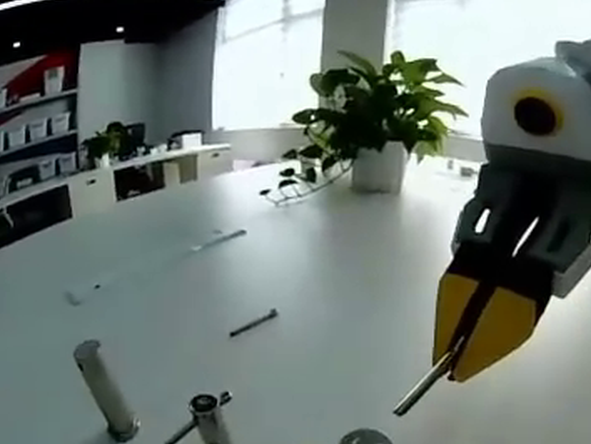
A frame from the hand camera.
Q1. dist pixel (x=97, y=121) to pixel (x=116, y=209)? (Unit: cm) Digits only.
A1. 457.4

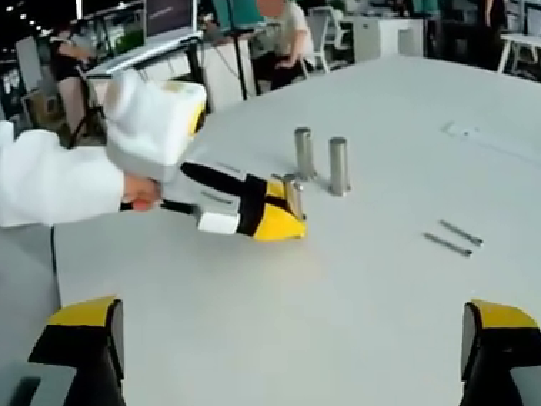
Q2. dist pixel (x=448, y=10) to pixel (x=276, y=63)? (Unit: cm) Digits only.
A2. 277.3

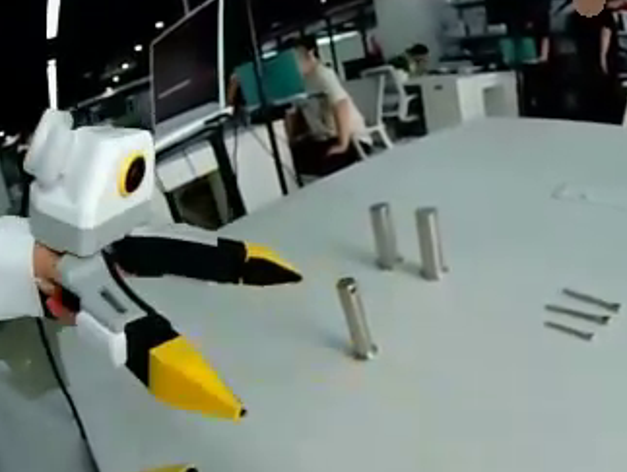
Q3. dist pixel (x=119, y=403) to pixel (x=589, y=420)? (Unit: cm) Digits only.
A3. 36.5

